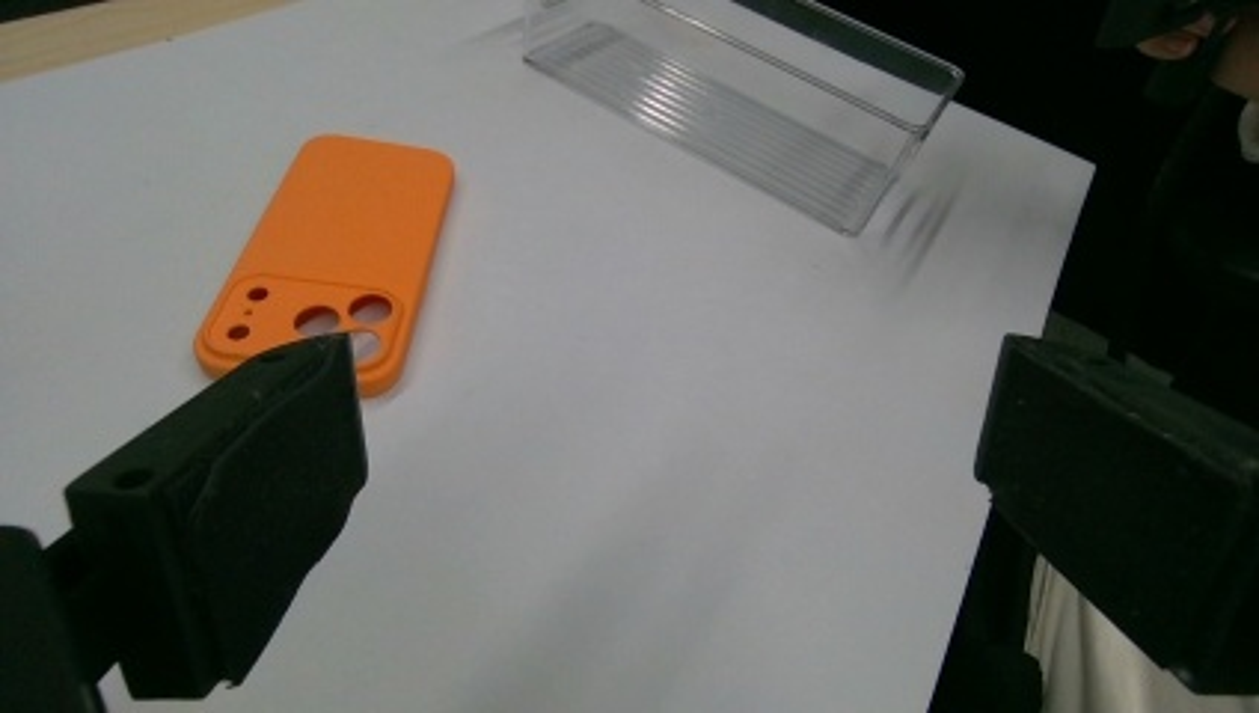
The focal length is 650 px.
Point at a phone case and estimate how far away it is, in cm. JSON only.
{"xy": [331, 259], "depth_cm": 27.0}
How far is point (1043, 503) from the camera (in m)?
0.078
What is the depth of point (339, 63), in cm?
38.7
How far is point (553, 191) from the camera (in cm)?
34.8
